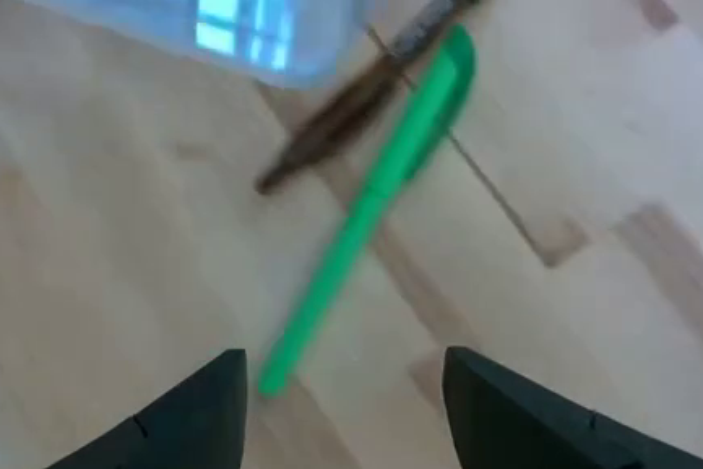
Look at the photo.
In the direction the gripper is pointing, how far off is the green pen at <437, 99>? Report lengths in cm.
Roughly 8.8 centimeters ahead of the tips.
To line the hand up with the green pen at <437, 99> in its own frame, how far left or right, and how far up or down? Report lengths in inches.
The gripper should go 1.2 inches right and 2.1 inches up.
